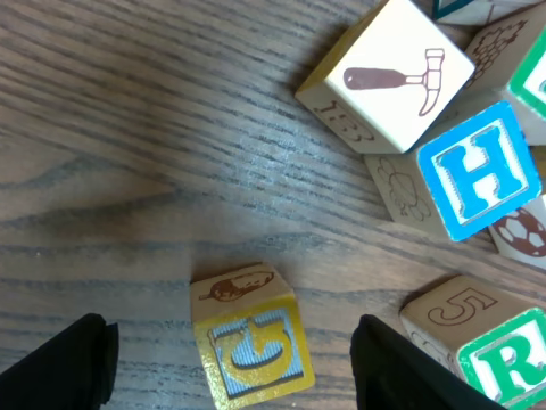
- How far must you still advance to be level with the blue-lettered block at (464, 178)?
1) 0.4 inches 2) 1.0 inches
- 2) 1.0 inches
- With respect to the gripper, is the blue-lettered block at (464, 178) located on the left or on the right?
1) left 2) right
- 2) right
- how much to nudge the hand left or right for the green block at (512, 363)
1) right 3.5 inches 2) left 3.5 inches
- 1) right 3.5 inches
- How far does the TCP still need to travel forward to reach the level of the green block at (512, 363)?
- 0.3 inches
